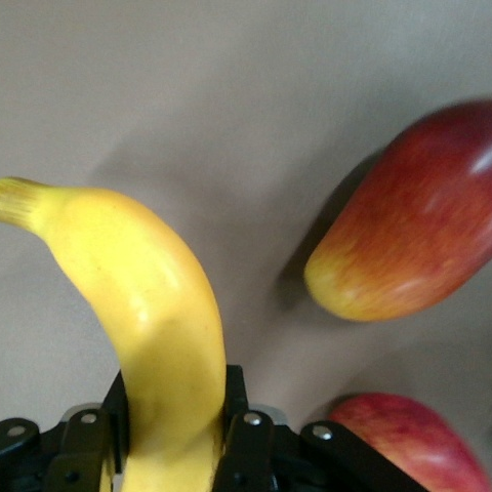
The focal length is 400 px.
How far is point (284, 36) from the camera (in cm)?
20.5
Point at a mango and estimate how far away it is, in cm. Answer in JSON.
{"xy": [428, 247], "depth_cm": 16.0}
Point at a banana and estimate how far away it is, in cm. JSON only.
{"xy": [144, 296], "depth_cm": 12.2}
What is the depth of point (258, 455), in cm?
9.4
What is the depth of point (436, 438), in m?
0.17
